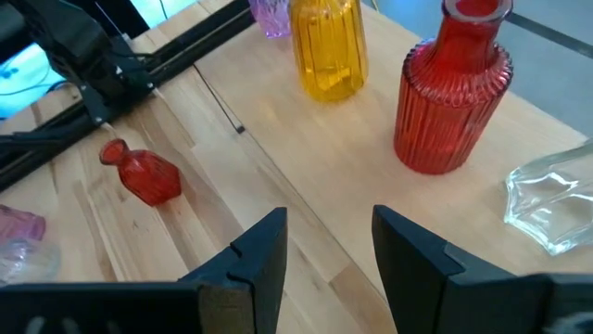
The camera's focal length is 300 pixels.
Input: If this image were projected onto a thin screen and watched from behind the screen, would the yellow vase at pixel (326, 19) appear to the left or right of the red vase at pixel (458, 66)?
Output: right
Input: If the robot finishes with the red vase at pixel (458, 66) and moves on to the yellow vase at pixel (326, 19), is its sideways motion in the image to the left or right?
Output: left
